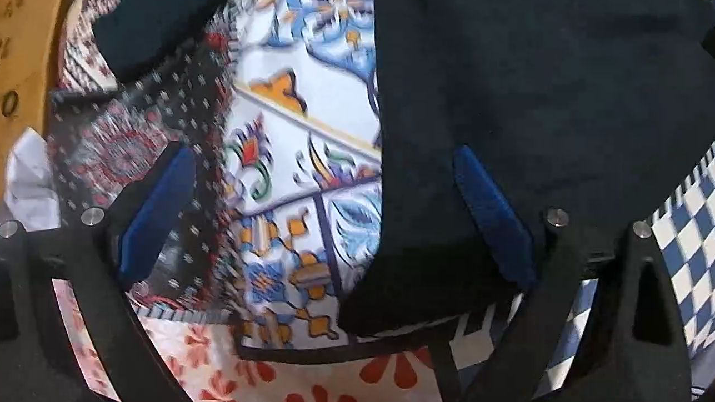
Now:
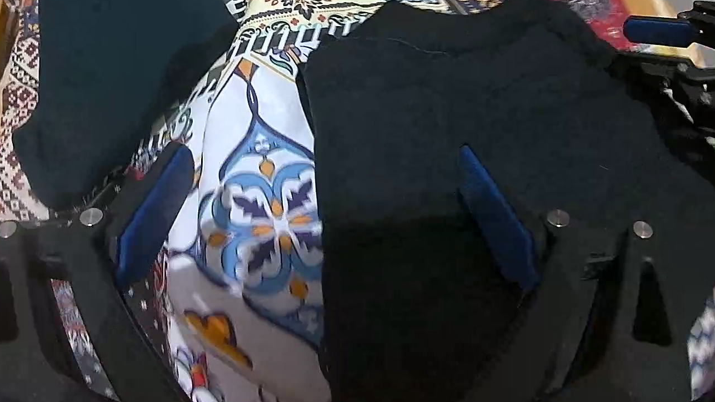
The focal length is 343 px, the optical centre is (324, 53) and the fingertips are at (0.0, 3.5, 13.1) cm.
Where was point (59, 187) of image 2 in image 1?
[132, 58]
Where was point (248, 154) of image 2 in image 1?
out of view
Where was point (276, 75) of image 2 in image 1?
out of view
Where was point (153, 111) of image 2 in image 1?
out of view
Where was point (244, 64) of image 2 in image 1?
out of view
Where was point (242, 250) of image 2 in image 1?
[308, 19]
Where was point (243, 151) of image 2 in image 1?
out of view
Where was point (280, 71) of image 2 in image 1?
out of view
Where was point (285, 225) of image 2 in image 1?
[344, 4]
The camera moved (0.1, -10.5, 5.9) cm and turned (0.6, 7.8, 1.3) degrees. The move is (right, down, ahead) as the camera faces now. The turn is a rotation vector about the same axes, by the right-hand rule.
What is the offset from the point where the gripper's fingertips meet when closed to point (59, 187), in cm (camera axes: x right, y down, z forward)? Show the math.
Same point in image 1: (132, 58)
Lens distortion: too large to triangulate
Estimated depth: about 20.7 cm
Right of the camera: about -22.3 cm
Down from the camera: about 11.3 cm
Offset = (right, down, depth) - fingertips = (-22.3, 11.3, 20.7) - (0.0, 3.5, 13.1) = (-22.3, 7.8, 7.6) cm
Between the fingers? no
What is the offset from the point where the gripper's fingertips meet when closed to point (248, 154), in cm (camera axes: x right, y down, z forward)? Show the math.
Same point in image 1: out of view, so can't triangulate
Estimated depth: about 16.3 cm
Right of the camera: about -3.8 cm
Down from the camera: about 5.1 cm
Offset = (right, down, depth) - fingertips = (-3.8, 5.1, 16.3) - (0.0, 3.5, 13.1) = (-3.8, 1.6, 3.2) cm
Between the fingers? no
